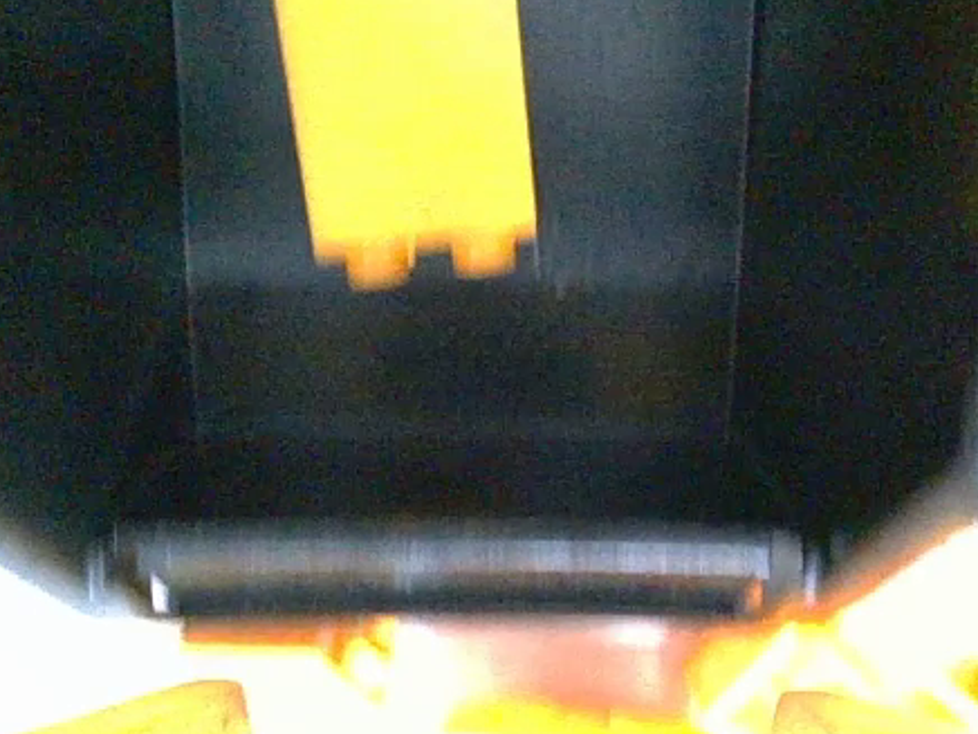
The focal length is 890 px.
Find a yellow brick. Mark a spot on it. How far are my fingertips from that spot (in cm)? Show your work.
Where the fingertips would meet: pixel (513, 729), depth ≈ 9.4 cm
Yellow brick: pixel (404, 97), depth ≈ 12.3 cm
Ahead = object depth − fingertip depth = 12.3 − 9.4 = 2.9 cm
Right of the fingertips ≈ -1.5 cm
Down from the fingertips ≈ -7.7 cm
Distance = √(ahead² + right² + down²) = √(2.9² + (-1.5)² + (-7.7)²) = 8.4 cm
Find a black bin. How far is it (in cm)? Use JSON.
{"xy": [5, 198], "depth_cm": 9.9}
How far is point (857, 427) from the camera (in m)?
0.11
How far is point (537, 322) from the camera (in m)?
0.16
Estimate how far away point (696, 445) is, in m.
0.16
